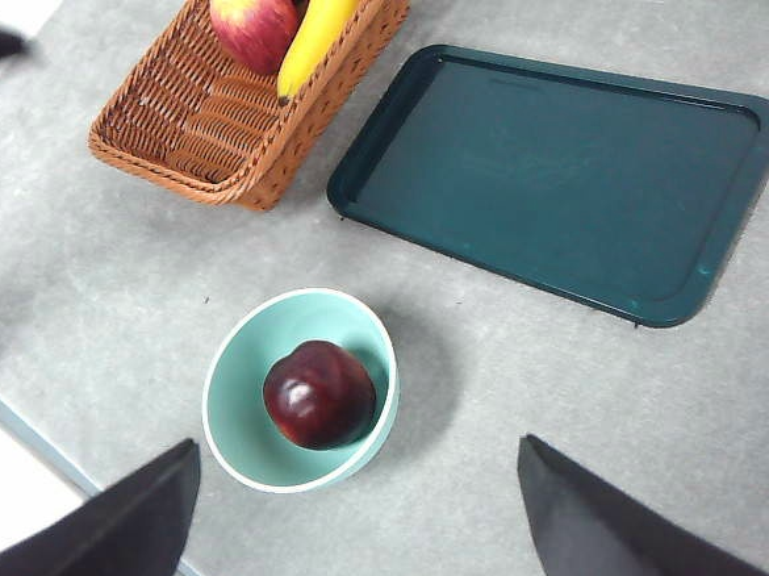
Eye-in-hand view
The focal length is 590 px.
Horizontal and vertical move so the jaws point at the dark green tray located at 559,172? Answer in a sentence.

Shift it 13.2 centimeters right and 1.7 centimeters up.

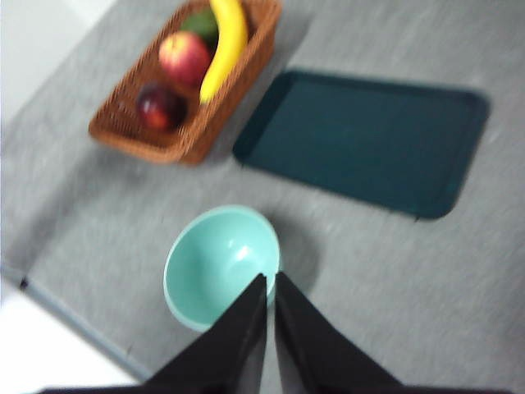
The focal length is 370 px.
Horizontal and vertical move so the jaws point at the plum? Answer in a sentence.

Shift it 14.6 centimeters left and 0.2 centimeters up.

